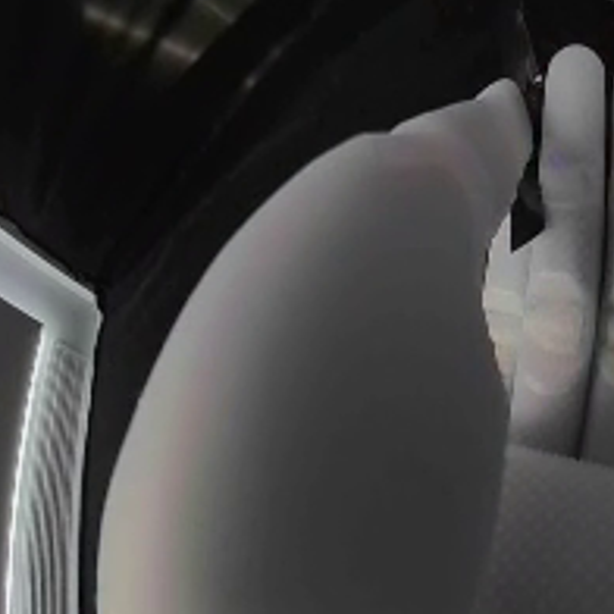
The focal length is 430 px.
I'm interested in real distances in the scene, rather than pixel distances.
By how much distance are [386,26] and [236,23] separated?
1.934 ft

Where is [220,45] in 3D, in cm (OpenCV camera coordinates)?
(-34.0, -73.3, 141.3)

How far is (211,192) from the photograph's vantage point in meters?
1.443

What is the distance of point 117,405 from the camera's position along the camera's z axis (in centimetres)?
140.3

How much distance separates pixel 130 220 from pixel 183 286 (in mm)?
593

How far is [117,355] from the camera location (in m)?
1.540

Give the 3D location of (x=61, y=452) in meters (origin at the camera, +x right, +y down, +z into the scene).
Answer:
(-0.882, 0.421, 1.401)

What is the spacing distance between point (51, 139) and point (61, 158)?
7.2cm

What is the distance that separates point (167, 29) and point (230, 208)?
57.7 centimetres

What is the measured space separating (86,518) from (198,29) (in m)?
1.360

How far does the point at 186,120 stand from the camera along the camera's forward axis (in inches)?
61.23

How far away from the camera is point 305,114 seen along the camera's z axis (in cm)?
121.2

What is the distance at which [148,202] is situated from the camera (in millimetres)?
1730

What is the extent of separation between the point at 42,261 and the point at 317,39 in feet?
4.395

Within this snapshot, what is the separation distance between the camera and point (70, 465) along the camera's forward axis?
1.402 metres

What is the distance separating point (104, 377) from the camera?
1.551m

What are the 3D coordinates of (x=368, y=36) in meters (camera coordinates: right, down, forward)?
(0.159, -0.640, 1.137)

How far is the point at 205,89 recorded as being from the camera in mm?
1495
